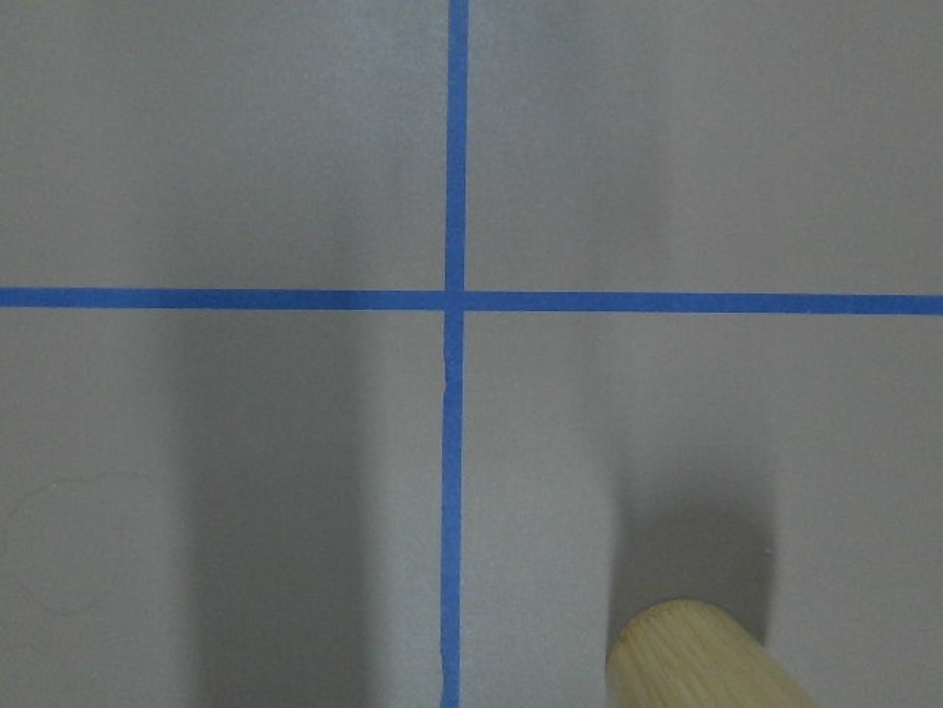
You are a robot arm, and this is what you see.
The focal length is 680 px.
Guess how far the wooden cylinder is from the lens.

299 millimeters

